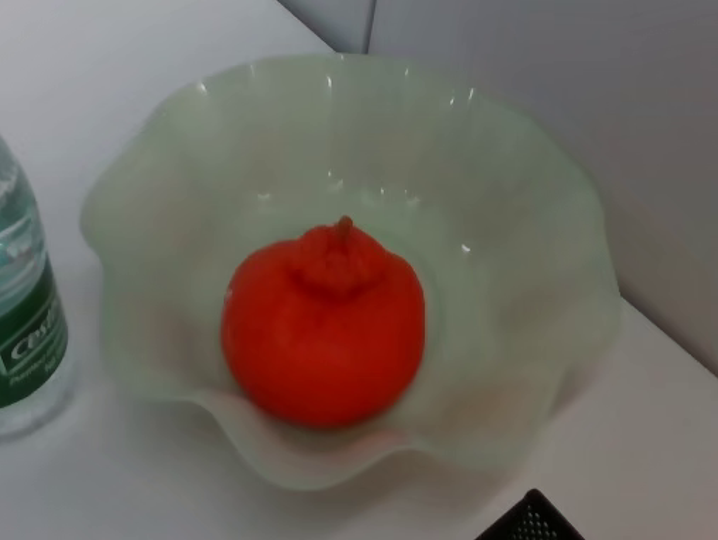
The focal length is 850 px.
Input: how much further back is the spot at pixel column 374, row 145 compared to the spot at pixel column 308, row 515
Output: 3.3 in more distance.
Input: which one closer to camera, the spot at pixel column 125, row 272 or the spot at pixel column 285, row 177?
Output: Pretty sure it's the spot at pixel column 125, row 272.
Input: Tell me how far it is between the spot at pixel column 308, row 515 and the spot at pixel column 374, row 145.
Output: That's roughly 7.0 in.
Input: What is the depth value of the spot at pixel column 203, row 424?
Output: Somewhere near 13.8 in.
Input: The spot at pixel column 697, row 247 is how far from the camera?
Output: 14.7 in.
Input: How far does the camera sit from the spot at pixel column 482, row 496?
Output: Approximately 13.6 in.
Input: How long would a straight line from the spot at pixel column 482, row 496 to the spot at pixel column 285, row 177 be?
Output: Roughly 6.7 in.
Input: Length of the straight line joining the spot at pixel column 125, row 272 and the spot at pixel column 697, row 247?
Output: Straight line: 9.5 in.
